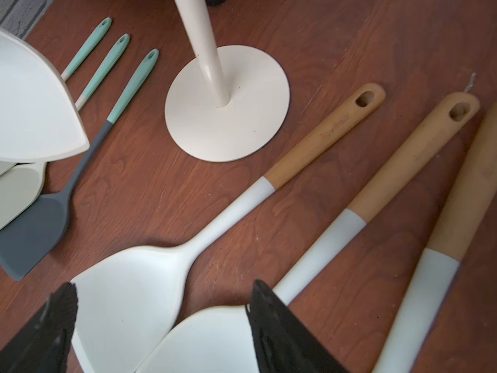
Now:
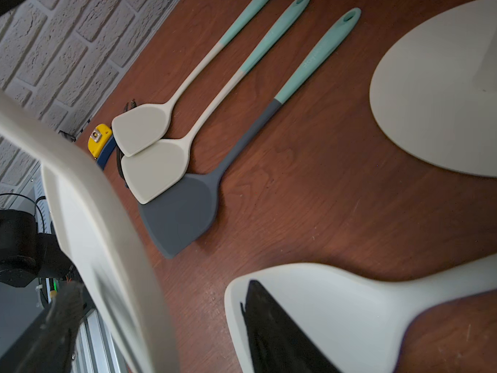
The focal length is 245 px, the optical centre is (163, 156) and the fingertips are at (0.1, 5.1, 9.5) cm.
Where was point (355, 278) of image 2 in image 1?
[159, 250]
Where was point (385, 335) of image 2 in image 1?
[173, 287]
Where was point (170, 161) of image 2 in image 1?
[24, 186]
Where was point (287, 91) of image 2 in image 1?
[115, 113]
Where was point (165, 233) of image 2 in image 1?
[16, 256]
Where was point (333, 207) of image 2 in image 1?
[149, 200]
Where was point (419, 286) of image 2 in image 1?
[191, 243]
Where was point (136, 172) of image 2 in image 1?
out of view
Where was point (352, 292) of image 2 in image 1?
[157, 261]
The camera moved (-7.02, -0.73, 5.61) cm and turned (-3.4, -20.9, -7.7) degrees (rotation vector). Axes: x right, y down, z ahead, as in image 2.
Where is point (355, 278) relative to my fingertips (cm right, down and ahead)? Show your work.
Same point in image 1: (159, 250)
Lens distortion: small
Corrected for the turn = (159, 250) rotated by (3.4, 20.9, 7.7) degrees = (238, 243)
Parallax in x = 238 − 355 = -117 px
Pixels from centre = 238 − 163 = 75 px
Depth = (focal length × move right − pixels from centre × move ahead) ÷ parallax = (245 × (-7.02) − 75 × 5.61) ÷ (-117) = (-1719.9 − 420.75) ÷ (-117) = -2140.65 ÷ (-117) = 18.3 cm
Right of the camera ≈ 14.4 cm
Down from the camera ≈ 8.5 cm
From the fingertips = (right, down, depth) − fingertips = (14.4, 8.5, 18.3) − (0.1, 5.1, 9.5) = (14.3, 3.4, 8.8) cm
Between the fingers? no
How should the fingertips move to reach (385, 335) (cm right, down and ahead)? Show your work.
Same point in image 1: (173, 287)
Lens distortion: small
Corrected for the turn = (173, 287) rotated by (3.4, 20.9, 7.7) degrees = (248, 284)
Parallax in x = 248 − 385 = -137 px
Pixels from centre = 248 − 163 = 85 px
Depth = (focal length × move right − pixels from centre × move ahead) ÷ parallax = (245 × (-7.02) − 85 × 5.61) ÷ (-137) = (-1719.9 − 476.85) ÷ (-137) = -2196.75 ÷ (-137) = 16.0 cm
Right of the camera ≈ 14.6 cm
Down from the camera ≈ 10.9 cm
From the fingertips = (right, down, depth) − fingertips = (14.6, 10.9, 16.0) − (0.1, 5.1, 9.5) = (14.5, 5.8, 6.5) cm
Between the fingers? no
